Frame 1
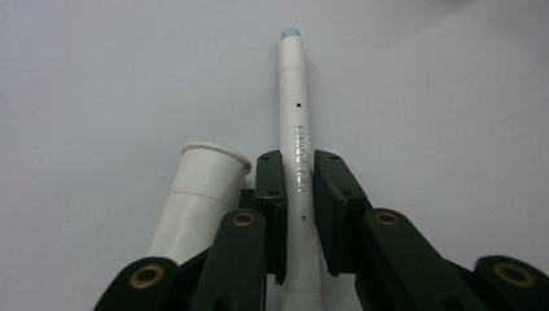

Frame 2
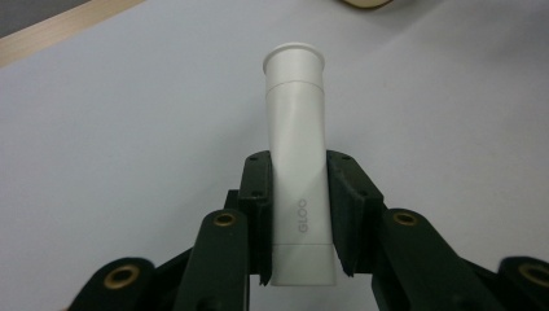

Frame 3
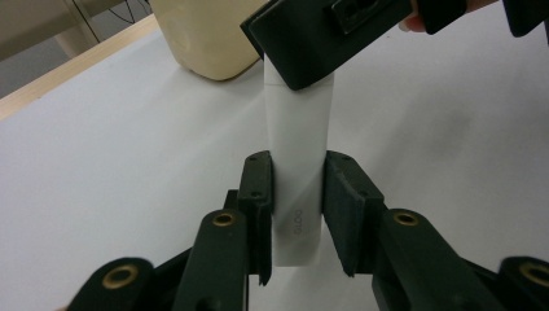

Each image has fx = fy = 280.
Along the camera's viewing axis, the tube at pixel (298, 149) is three inches out.
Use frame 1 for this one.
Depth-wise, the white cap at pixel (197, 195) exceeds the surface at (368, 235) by one inch.
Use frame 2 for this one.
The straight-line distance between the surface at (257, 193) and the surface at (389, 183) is four inches.
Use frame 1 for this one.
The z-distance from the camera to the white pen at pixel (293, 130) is four inches.
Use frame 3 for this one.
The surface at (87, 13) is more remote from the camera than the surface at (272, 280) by fifty inches.
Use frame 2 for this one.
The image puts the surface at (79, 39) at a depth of ten inches.
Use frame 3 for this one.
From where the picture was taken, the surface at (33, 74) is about seventy-one inches away.
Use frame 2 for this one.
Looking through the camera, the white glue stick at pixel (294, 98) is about four inches away.
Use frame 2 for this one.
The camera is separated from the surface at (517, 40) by nine inches.
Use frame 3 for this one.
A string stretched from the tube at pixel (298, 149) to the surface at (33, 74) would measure ninety-four inches.
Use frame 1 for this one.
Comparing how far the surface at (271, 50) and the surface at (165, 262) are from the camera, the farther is the surface at (271, 50).
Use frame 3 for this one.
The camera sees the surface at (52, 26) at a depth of fifty-two inches.
